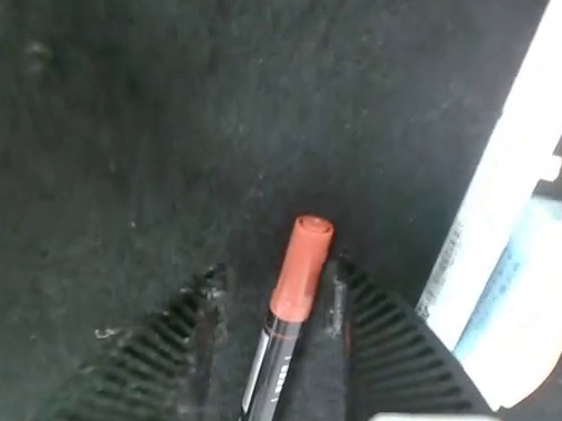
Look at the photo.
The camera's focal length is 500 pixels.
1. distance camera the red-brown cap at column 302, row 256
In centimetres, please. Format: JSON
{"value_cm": 12.3}
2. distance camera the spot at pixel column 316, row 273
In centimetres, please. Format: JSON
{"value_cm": 12.7}
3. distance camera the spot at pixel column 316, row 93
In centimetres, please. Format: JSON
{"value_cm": 11.1}
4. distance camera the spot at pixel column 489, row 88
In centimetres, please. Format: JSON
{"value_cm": 11.0}
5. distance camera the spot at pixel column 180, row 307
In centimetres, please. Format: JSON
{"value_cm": 11.0}
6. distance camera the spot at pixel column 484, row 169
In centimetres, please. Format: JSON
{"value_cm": 11.5}
